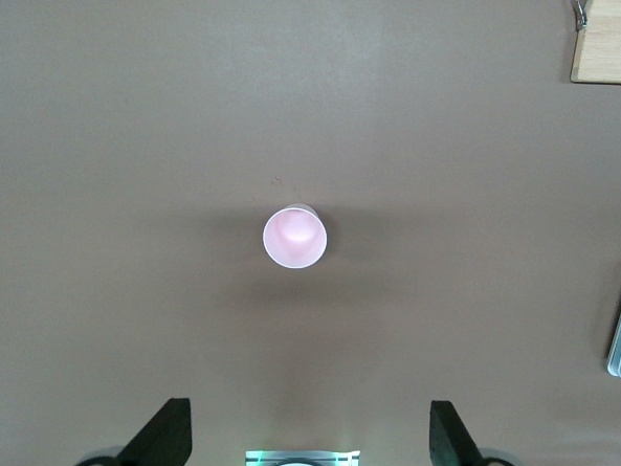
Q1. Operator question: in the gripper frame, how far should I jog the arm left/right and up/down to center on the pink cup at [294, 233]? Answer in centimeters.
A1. left 5.0 cm; up 5.9 cm

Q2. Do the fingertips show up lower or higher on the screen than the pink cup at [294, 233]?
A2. lower

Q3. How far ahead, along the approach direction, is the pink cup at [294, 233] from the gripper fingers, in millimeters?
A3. ~400 mm

